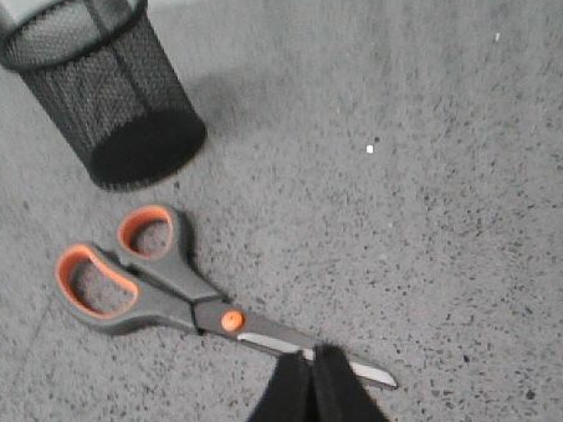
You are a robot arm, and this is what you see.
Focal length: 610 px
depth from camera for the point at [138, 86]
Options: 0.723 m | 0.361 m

0.361 m

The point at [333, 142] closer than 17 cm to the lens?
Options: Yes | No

No

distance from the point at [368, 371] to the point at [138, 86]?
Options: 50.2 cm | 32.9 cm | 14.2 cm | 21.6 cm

21.6 cm

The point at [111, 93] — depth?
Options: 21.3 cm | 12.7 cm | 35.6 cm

35.6 cm

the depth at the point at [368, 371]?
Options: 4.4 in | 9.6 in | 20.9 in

9.6 in

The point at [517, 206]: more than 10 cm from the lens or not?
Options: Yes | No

Yes

